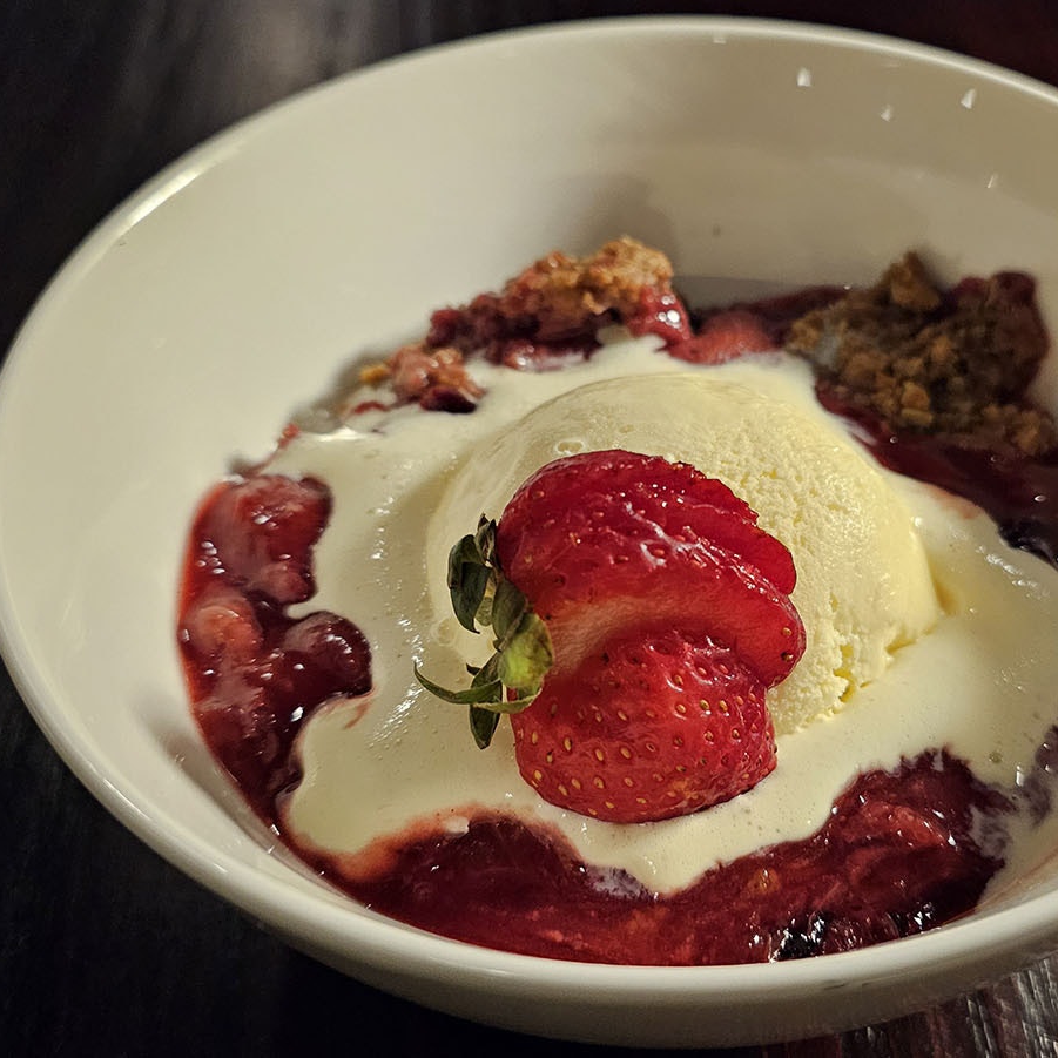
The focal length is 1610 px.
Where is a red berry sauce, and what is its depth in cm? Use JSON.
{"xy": [752, 897], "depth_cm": 17.1}
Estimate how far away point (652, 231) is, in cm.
25.9
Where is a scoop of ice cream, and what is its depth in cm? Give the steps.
Location: (765, 474)
Edges: (536, 410), (937, 601)
Apparent size = √((937 − 536)² + (601 − 410)²) = 444 px
Actual size ≈ 5.7 cm
Distance from the camera = focal length × actual size / apparent size = 1610 × 5.7 / 444 = 20.7 cm
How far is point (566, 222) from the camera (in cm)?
25.8
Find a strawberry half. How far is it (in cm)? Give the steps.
Location: (627, 635)
Edges: (575, 459), (684, 813)
Apparent size = √((684 − 575)² + (813 − 459)²) = 370 px
Actual size ≈ 3.8 cm
Distance from the camera = focal length × actual size / apparent size = 1610 × 3.8 / 370 = 16.5 cm
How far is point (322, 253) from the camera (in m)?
0.239
